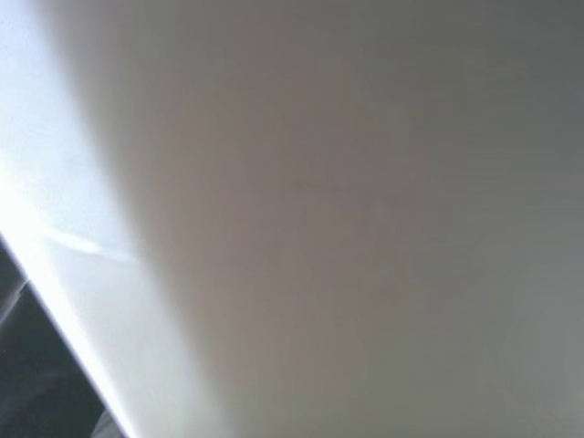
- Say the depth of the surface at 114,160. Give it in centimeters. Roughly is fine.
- approximately 11 centimeters
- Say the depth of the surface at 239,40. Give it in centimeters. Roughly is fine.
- approximately 9 centimeters
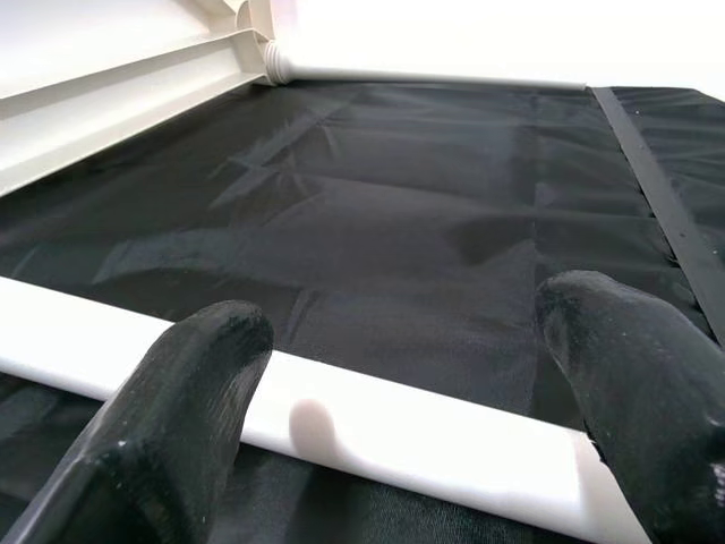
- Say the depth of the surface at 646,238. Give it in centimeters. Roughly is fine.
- approximately 26 centimeters
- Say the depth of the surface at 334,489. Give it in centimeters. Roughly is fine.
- approximately 14 centimeters
